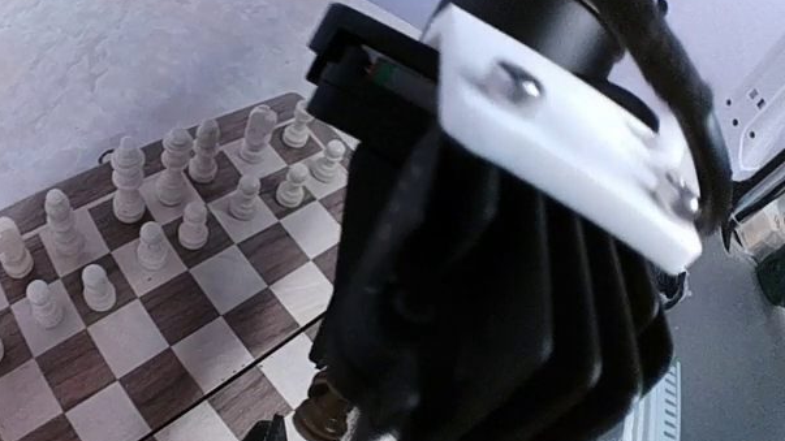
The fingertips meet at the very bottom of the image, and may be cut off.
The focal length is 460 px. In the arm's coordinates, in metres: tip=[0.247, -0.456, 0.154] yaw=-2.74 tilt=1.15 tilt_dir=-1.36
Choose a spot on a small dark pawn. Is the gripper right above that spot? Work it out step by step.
Small dark pawn: pixel (320, 419)
Going straight down, the gripper lands at: (375, 439)
Gap right in the picture ≈ -0.004 m
Gap up in the picture ≈ 0.010 m
Picture right, in the arm's axes = (cos(yaw), sin(yaw)) = (cos(-2.74), sin(-2.74)) = (-0.920, -0.391)
Picture up, in the arm's axes = (-sin(yaw), cos(yaw)) = (0.391, -0.920)
Move = gap right × picture right + gap up × picture up = -0.004 × (-0.920, -0.391) + 0.010 × (0.391, -0.920) = (0.008, -0.008) m
Goal = tip + move = (0.247, -0.456) + (0.008, -0.008) = (0.255, -0.464) m
Length of the move = √(0.008² + (-0.008)²) = 0.011 m
Lined up (within 0.02 m)? 0.011 < 0.02, so yes
